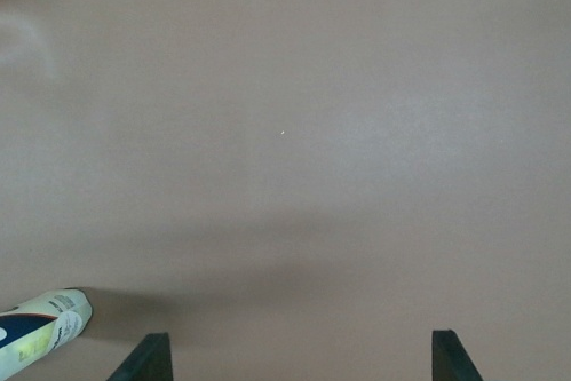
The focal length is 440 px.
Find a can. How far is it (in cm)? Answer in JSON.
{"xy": [4, 342], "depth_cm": 47.7}
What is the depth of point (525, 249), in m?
0.631
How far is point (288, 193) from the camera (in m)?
0.639
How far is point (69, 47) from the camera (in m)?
0.645
